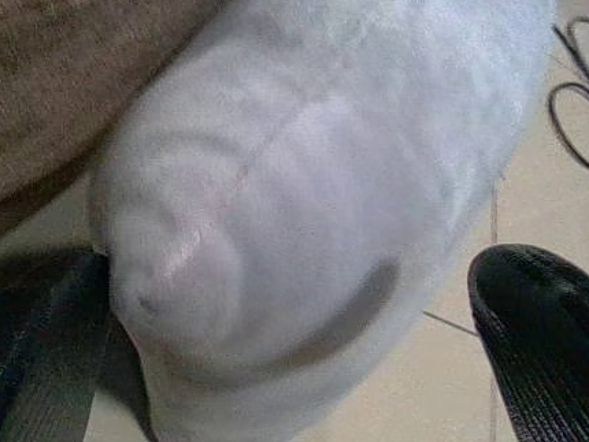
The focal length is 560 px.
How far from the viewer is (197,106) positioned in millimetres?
128

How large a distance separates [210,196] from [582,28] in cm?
114.3

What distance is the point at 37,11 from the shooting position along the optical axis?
0.117 meters

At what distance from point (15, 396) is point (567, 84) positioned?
40.99 inches

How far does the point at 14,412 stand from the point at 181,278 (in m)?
0.047

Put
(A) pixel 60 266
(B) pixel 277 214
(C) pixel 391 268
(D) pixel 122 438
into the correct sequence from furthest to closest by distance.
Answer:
(D) pixel 122 438, (C) pixel 391 268, (B) pixel 277 214, (A) pixel 60 266

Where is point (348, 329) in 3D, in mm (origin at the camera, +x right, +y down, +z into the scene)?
(14, 29, 151)

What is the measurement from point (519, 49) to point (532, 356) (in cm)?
12.4

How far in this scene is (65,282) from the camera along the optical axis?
84 millimetres

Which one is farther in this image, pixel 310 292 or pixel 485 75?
pixel 485 75

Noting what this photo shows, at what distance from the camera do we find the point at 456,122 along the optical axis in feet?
0.511

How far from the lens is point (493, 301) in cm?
10.6

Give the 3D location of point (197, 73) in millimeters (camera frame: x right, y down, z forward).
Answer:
(-25, -38, 141)

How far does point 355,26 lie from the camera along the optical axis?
14.5cm

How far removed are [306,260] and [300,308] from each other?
0.043 ft

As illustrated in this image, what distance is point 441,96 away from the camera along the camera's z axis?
15.3cm

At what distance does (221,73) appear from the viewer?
0.453 feet

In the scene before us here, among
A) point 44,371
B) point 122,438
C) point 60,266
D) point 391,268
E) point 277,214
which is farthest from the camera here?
point 122,438

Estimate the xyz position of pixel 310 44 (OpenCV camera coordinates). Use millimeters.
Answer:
(4, -44, 141)

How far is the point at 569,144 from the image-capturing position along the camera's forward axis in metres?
0.894

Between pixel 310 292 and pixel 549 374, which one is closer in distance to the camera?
pixel 549 374

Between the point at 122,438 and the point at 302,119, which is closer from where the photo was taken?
the point at 302,119

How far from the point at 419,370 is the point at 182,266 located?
0.523 metres
